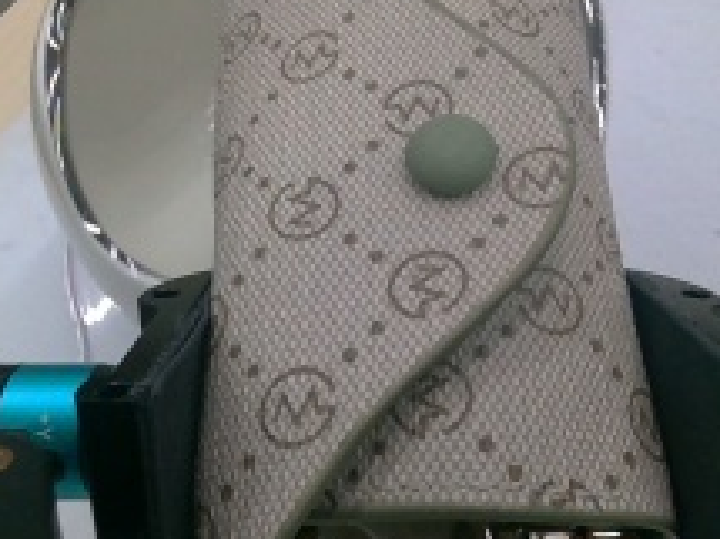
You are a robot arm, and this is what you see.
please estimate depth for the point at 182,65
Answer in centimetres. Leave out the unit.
17.3
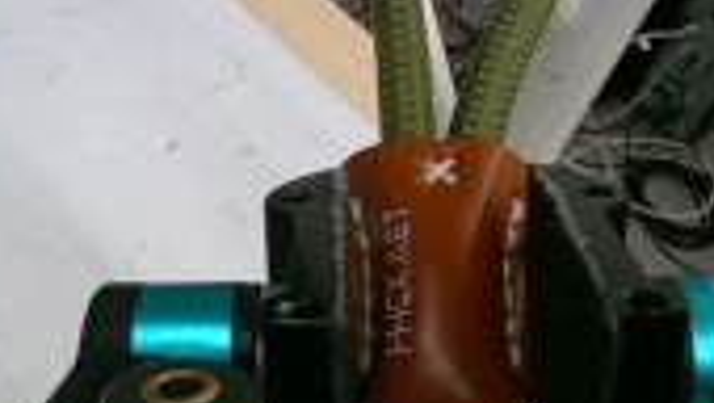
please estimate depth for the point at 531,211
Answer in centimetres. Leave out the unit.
10.3
